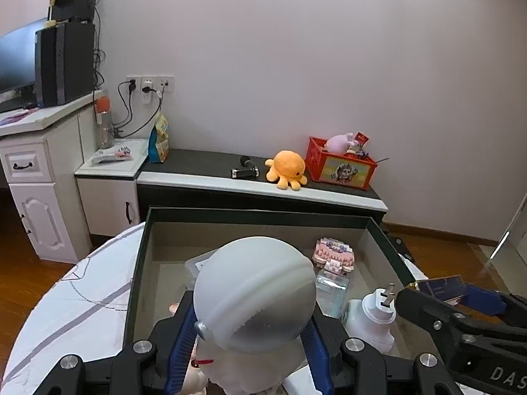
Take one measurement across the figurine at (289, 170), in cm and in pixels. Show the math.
Real span ≈ 16.6 cm
Edge pixels: (267, 172), (305, 169)
Span in the image = √((305 - 267)² + (172 - 169)²) = 38 px
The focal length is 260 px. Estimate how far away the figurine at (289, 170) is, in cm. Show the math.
Depth = focal length · real span / span in the image = 260 · 16.6 / 38 = 113.6 cm
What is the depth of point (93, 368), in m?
0.066
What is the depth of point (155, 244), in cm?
27.4
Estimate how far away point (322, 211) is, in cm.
113.6
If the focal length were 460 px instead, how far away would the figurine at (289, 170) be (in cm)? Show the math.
Depth = focal length · real span / span in the image = 460 · 16.6 / 38 = 200.9 cm
